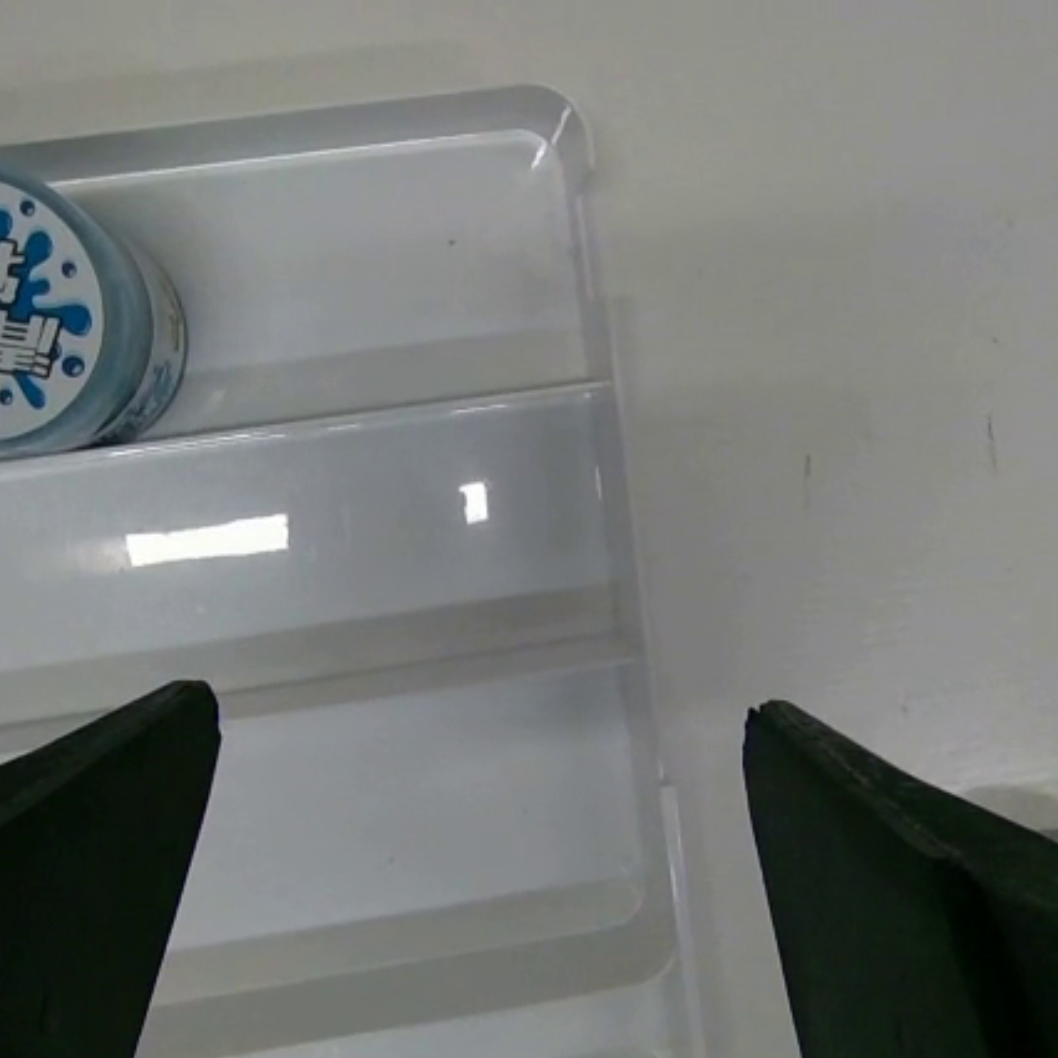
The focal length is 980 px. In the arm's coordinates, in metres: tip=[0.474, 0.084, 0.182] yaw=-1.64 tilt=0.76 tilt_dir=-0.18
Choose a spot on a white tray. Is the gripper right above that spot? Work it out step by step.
White tray: pixel (428, 982)
Where the gripper would land: (443, 593)
Gap right in the picture ~ -0.005 m
Gap up in the picture ~ -0.134 m
Picture right, in the arm's axes = (cos(yaw), sin(yaw)) = (cos(-1.64), sin(-1.64)) = (-0.069, -0.998)
Picture up, in the arm's axes = (-sin(yaw), cos(yaw)) = (0.998, -0.069)
Move = gap right * picture right + gap up * picture up = -0.005 * (-0.069, -0.998) + (-0.134) * (0.998, -0.069) = (-0.133, 0.014) m
Target = tip + move = (0.474, 0.084) + (-0.133, 0.014) = (0.341, 0.098) m
Length of the move = sqrt((-0.133)**2 + 0.014**2) = 0.134 m
Lined up (within 0.02 m)? 0.134 >= 0.02, so no
